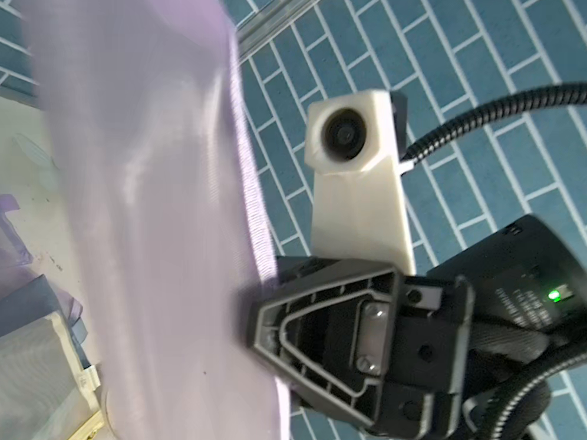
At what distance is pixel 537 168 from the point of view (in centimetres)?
67.0

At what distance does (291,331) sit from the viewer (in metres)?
0.158

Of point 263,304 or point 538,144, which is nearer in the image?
point 263,304

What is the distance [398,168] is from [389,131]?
1.4 centimetres

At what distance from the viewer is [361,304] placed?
0.170m

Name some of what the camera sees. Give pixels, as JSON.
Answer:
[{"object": "mesh", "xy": [168, 267]}]

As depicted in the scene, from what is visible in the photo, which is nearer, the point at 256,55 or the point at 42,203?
the point at 42,203

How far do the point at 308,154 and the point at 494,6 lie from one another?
628 mm

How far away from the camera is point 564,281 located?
0.718 feet

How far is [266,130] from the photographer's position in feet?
2.452

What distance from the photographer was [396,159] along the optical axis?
174 mm

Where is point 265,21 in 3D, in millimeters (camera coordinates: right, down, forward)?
(-56, -307, 715)

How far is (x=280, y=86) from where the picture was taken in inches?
29.16

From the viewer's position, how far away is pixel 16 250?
0.366m

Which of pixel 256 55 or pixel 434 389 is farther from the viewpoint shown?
pixel 256 55

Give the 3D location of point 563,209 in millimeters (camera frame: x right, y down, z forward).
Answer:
(355, -6, 665)

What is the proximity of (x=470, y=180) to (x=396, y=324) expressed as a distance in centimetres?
55.9

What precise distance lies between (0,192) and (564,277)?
1.539ft
